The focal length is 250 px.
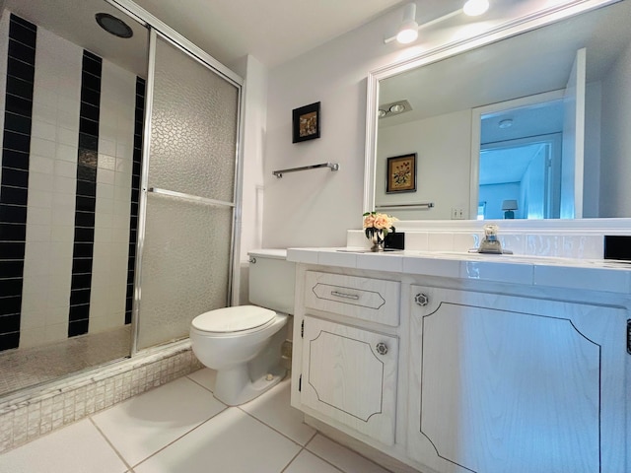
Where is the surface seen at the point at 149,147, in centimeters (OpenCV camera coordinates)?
(-90, -49, 138)

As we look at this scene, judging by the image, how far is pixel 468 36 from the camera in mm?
1229

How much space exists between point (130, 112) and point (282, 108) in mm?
1239

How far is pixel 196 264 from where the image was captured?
1.64 m

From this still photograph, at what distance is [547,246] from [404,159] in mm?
756

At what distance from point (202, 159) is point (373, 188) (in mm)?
1117

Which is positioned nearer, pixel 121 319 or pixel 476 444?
pixel 476 444

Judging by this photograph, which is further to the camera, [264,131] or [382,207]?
[264,131]

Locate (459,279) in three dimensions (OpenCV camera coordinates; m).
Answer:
(0.41, 0.12, 0.72)

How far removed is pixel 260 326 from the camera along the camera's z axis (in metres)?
1.23

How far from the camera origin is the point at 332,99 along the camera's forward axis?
5.40 ft

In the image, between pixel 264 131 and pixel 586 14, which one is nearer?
pixel 586 14

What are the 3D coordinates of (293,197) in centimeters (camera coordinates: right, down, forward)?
(-16, -28, 181)

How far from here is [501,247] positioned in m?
1.06

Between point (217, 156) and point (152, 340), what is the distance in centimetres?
121

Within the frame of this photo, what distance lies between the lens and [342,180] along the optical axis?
1.59 m

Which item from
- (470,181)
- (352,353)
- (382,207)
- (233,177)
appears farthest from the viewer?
(233,177)

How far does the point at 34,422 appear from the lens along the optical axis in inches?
38.9

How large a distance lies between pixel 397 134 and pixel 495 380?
1.23 m

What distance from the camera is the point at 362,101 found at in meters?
1.53

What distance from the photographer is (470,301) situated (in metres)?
0.70

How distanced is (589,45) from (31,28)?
116 inches

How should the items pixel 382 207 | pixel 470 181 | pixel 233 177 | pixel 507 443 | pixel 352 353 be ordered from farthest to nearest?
pixel 233 177 → pixel 382 207 → pixel 470 181 → pixel 352 353 → pixel 507 443
